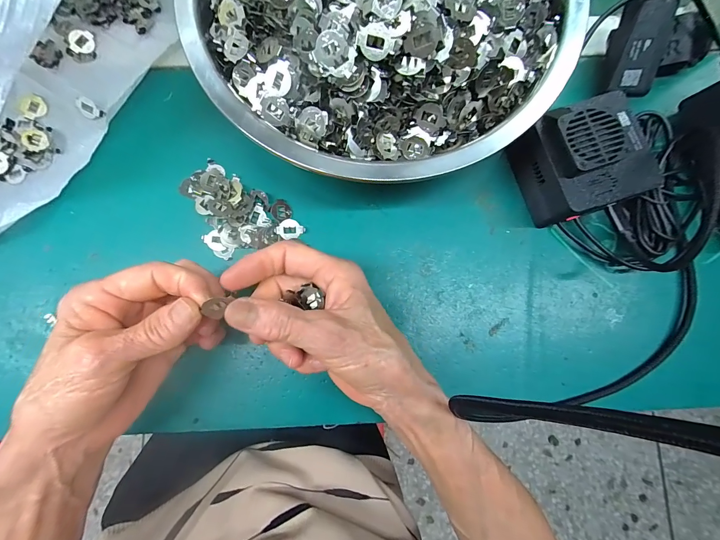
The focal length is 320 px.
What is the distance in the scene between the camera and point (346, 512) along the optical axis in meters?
0.328

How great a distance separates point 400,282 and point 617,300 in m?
0.174

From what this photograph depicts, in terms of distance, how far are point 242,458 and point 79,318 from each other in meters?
0.234

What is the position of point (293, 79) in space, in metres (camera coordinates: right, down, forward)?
(-0.040, -0.113, 0.193)

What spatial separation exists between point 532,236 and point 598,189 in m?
0.055

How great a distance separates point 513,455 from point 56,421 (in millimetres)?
1103

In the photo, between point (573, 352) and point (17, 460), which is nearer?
point (17, 460)

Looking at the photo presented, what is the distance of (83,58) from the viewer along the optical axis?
0.274 meters

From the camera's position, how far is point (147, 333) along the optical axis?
173mm

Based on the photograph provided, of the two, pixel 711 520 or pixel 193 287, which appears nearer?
pixel 193 287

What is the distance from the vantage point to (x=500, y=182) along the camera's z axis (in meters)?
0.271

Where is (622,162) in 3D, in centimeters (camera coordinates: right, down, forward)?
(18.4, -7.5, 22.7)

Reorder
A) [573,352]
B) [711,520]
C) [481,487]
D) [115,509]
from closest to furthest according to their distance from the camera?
1. [481,487]
2. [573,352]
3. [115,509]
4. [711,520]

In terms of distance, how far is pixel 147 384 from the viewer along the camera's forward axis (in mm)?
203

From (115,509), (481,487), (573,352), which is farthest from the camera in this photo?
(115,509)

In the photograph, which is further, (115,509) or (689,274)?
(115,509)

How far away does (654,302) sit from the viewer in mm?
257

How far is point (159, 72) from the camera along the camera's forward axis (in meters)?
0.270

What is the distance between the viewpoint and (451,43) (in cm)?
18.1

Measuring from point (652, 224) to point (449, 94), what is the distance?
18.8cm

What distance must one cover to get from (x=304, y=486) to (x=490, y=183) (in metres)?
0.351

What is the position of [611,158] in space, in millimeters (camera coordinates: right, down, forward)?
(165, -73, 211)

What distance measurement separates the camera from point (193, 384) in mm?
246
